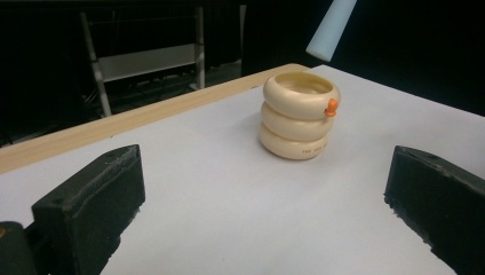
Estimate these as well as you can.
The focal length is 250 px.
To grasp the cream holder at 302,96, what opening width is needed in centimeters?
9.6
Estimate the camera's range to the cream holder at 302,96. (Unit: centimeters)
29.7
